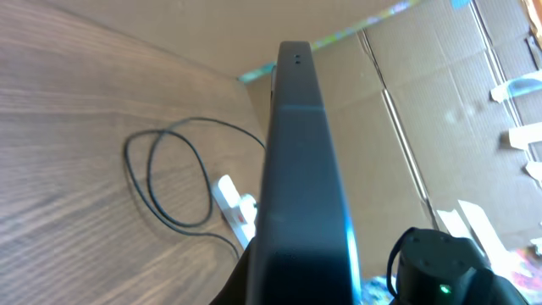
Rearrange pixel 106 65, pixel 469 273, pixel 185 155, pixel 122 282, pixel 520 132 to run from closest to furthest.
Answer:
1. pixel 469 273
2. pixel 122 282
3. pixel 106 65
4. pixel 185 155
5. pixel 520 132

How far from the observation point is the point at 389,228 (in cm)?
93.2

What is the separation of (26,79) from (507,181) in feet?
3.703

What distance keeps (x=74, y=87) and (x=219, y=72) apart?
20.05 inches

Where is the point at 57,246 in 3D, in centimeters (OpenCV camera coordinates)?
(-21.7, 9.5, 27.6)

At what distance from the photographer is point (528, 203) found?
0.813 meters

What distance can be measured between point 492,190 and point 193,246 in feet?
2.930

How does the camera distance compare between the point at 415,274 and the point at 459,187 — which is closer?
the point at 415,274

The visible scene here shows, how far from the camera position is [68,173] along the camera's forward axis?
0.312m

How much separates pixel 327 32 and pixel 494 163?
2.127 feet

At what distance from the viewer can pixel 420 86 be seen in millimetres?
864

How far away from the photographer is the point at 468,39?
812mm

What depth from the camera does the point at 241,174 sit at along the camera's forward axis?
729mm

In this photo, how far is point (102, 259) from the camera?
12.30 inches

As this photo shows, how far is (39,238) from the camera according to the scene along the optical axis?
0.868 feet

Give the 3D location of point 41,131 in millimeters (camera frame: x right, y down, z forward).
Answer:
(-255, -23, 302)

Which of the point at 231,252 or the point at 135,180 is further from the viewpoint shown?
the point at 231,252

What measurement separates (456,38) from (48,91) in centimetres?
99.9

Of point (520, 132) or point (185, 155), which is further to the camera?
point (520, 132)

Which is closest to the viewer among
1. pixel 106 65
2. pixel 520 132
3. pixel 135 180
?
pixel 135 180

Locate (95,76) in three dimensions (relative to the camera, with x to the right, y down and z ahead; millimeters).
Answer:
(-257, -111, 397)

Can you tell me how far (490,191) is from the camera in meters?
0.837

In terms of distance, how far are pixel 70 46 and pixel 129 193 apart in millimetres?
219
